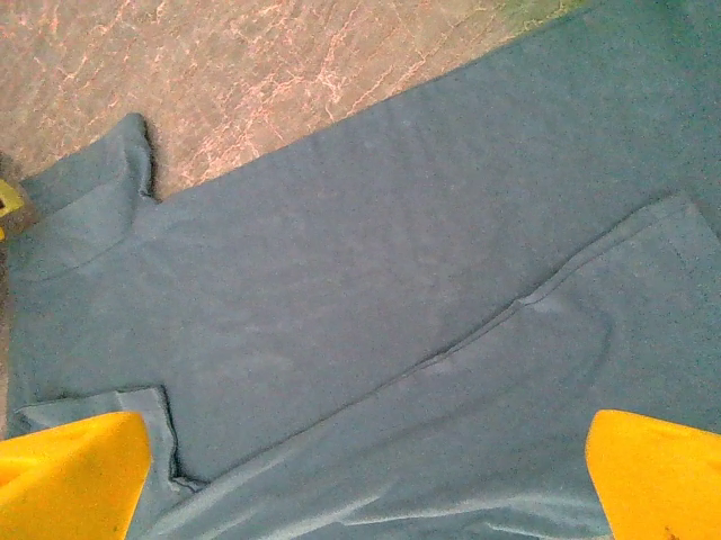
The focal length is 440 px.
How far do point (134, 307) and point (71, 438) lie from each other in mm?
346

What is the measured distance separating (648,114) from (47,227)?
0.51m

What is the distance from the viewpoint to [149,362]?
1.252 ft

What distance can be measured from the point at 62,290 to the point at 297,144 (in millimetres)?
284

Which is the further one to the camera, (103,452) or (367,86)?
(367,86)

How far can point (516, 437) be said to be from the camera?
0.27 meters

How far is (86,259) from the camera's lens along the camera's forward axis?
412mm

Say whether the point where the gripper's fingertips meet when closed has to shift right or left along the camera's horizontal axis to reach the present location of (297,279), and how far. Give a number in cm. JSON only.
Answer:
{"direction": "left", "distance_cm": 5.1}

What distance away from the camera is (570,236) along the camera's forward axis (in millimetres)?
263

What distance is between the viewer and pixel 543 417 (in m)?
0.27

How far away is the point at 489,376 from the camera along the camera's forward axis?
0.28 metres

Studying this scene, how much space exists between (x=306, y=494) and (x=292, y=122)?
27.9cm

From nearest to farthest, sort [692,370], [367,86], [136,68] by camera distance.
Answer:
[692,370] < [367,86] < [136,68]

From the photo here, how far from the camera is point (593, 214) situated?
0.26 metres

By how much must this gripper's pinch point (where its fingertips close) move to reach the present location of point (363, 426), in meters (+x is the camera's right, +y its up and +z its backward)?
(-0.002, -0.078, -0.215)

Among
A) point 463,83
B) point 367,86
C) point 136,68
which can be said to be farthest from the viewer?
point 136,68

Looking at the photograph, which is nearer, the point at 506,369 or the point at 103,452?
the point at 103,452

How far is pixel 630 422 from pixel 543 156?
0.719 feet

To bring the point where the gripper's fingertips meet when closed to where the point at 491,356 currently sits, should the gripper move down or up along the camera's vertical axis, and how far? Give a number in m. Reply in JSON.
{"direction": "down", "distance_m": 0.022}

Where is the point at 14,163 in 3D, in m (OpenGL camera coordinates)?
(-0.366, 0.107, -0.454)

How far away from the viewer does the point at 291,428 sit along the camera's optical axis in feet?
1.08

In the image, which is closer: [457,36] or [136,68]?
[457,36]

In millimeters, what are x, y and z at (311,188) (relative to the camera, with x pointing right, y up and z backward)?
(-40, 58, -327)

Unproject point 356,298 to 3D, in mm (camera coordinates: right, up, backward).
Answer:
(-6, -23, -312)

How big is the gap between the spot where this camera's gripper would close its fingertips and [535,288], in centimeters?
20.6

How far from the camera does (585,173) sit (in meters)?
0.26

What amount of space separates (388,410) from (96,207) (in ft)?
1.07
